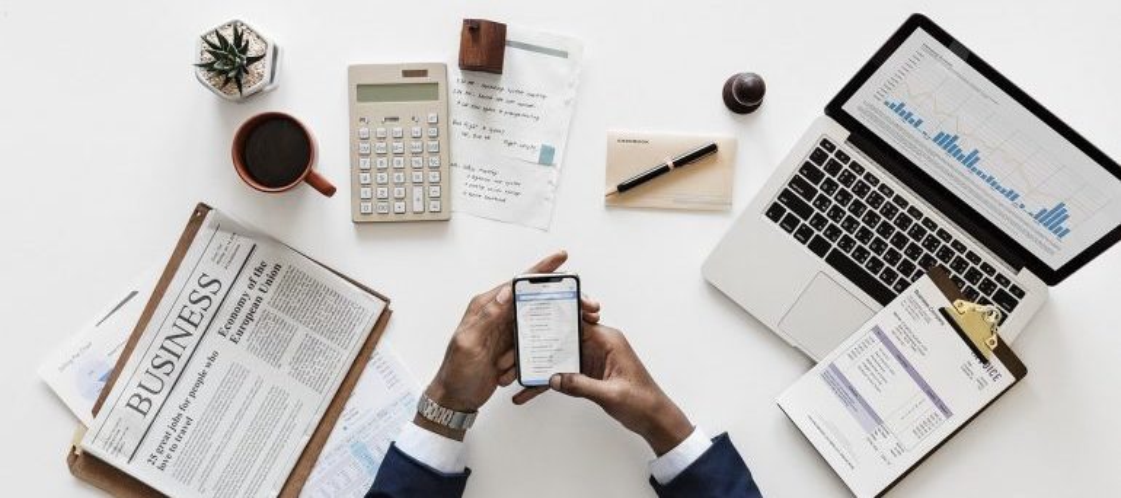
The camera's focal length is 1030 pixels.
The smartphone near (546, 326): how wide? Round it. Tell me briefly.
The breadth of the smartphone near (546, 326) is about 7 centimetres.
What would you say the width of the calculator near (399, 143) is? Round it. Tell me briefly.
Measured across, the calculator near (399, 143) comes to 11 centimetres.
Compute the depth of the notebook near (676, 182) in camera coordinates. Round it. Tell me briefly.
The range from the camera to the notebook near (676, 182) is 118 centimetres.
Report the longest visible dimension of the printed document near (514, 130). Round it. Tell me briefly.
From one end to the other, the printed document near (514, 130) is roughly 22 centimetres.
